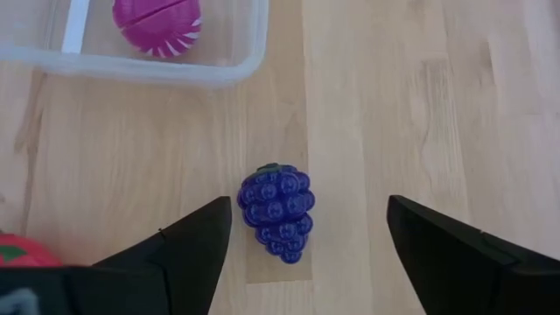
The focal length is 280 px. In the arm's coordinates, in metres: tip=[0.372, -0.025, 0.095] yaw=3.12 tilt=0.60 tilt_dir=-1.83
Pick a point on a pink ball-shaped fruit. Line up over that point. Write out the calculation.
Pink ball-shaped fruit: pixel (158, 23)
Where the gripper would land: (283, 212)
Error right in the picture ≈ -0.080 m
Error up in the picture ≈ 0.115 m
Picture right, in the arm's axes = (cos(yaw), sin(yaw)) = (cos(3.12), sin(3.12)) = (-1.000, 0.022)
Picture up, in the arm's axes = (-sin(yaw), cos(yaw)) = (-0.022, -1.000)
Move = error right × picture right + error up × picture up = -0.080 × (-1.000, 0.022) + 0.115 × (-0.022, -1.000) = (0.077, -0.117) m
Target = tip + move = (0.372, -0.025) + (0.077, -0.117) = (0.449, -0.142) m
Length of the move = √(0.077² + (-0.117)²) = 0.140 m
Lined up before moving (within 0.02 m)? 0.140 ≥ 0.02, so no
